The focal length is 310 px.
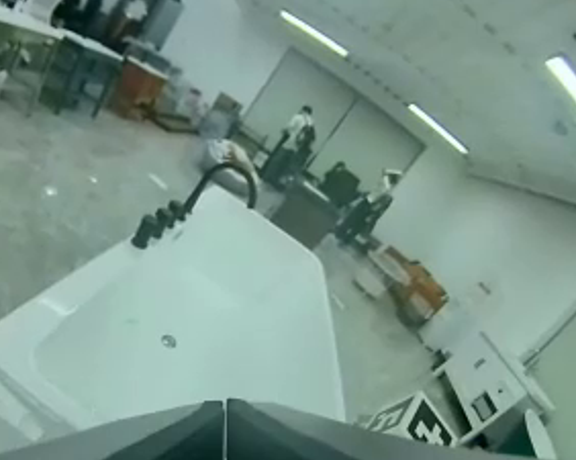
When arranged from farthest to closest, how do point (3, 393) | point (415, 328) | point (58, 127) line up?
point (415, 328), point (58, 127), point (3, 393)

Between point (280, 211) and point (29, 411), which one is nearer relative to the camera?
point (29, 411)

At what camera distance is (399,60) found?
430.5 cm

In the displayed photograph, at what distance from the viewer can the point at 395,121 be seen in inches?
199.84

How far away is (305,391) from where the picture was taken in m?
0.89

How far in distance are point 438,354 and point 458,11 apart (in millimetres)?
3843

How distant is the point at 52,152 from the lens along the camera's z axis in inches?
71.49

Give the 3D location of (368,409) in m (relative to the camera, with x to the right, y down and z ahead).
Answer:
(0.587, 1.189, 1.922)

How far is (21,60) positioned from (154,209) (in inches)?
84.45

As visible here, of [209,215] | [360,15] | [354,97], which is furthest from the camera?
[354,97]

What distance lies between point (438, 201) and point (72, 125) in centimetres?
560.4

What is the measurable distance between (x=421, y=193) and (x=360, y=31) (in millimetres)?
2773

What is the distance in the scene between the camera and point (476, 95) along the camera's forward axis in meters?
3.68

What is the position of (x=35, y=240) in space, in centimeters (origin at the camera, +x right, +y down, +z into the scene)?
(-115.9, 3.2, 113.0)

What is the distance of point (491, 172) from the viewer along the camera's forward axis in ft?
16.80

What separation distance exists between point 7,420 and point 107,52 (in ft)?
11.66

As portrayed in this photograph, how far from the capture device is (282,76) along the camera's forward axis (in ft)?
15.90

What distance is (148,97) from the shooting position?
389.5 centimetres

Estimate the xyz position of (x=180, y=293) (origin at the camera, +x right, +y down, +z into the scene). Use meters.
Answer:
(-0.505, 0.305, 1.390)

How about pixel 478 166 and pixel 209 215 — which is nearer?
pixel 209 215

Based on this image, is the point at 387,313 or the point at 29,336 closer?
the point at 29,336

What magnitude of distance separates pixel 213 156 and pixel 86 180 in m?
2.07

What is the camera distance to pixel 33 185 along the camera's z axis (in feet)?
4.63
